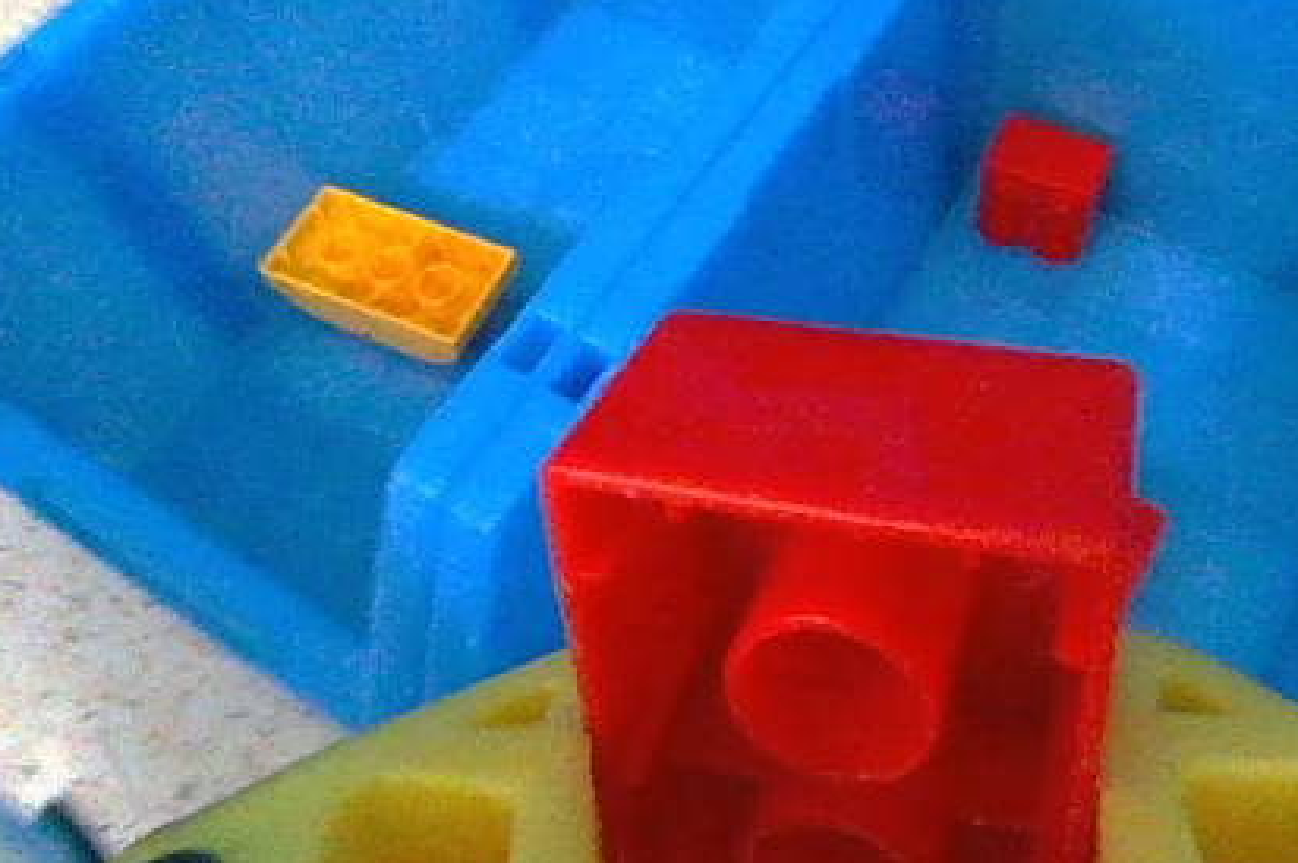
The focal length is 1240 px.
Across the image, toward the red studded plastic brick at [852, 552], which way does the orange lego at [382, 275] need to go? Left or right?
right

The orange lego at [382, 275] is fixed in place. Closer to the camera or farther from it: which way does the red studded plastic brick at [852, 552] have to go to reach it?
farther

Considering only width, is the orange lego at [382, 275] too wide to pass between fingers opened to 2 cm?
yes

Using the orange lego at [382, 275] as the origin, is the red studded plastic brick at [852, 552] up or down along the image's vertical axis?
down

